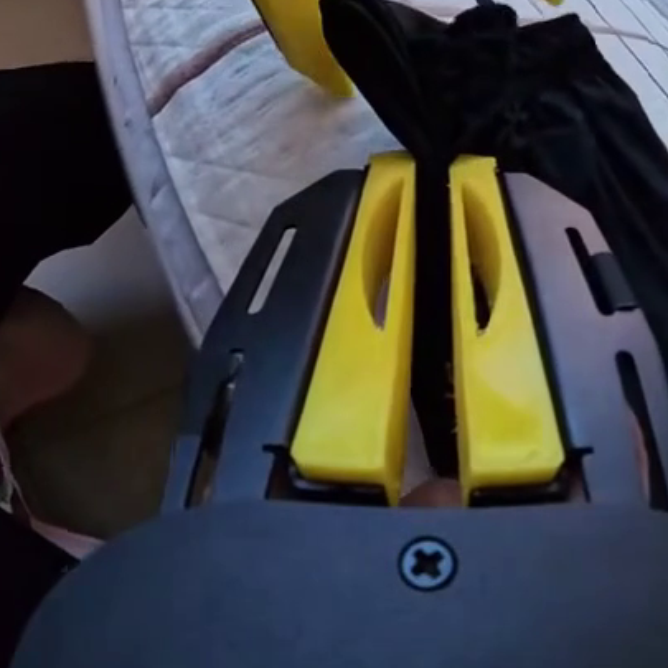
The distance of the surface at (526,366) from the surface at (233,363) is about 5.1 cm.
In camera coordinates, the surface at (579,304) has a depth of 7.7 cm.
distance from the surface at (518,426) to the surface at (366,365) is roughly 2.7 cm
The surface at (518,426) has a depth from the camera of 6.8 cm.
The camera sees the surface at (195,583) at a depth of 5.7 cm.
The estimated depth of the surface at (526,366) from the camera is 7.3 cm.
